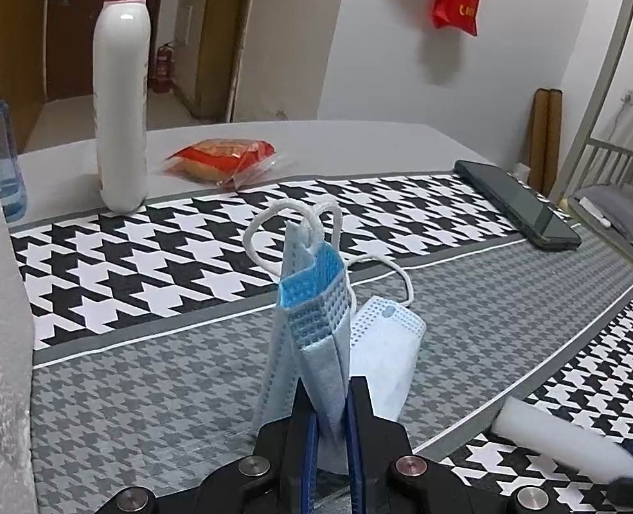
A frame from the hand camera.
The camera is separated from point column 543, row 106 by 189.2 cm.
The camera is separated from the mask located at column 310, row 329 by 9.1 cm.
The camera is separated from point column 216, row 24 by 227.0 cm.
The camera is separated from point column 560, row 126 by 195.5 cm.
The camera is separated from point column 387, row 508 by 6.6 cm.
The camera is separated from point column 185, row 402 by 15.5 cm.
